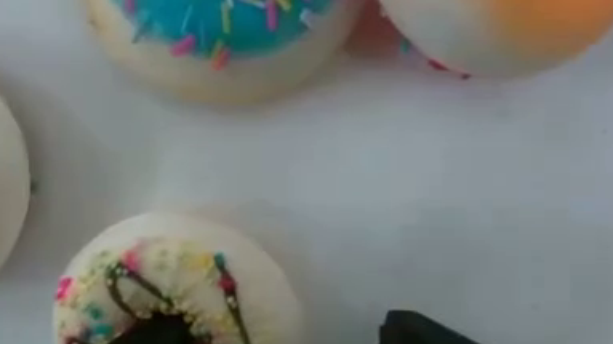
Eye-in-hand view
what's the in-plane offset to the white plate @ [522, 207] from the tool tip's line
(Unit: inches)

1.8 right, 1.0 up

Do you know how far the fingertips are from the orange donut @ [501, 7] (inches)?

2.7

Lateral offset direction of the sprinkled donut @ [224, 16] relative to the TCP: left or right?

left

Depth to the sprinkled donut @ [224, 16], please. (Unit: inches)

3.2

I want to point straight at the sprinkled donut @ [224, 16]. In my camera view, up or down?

up

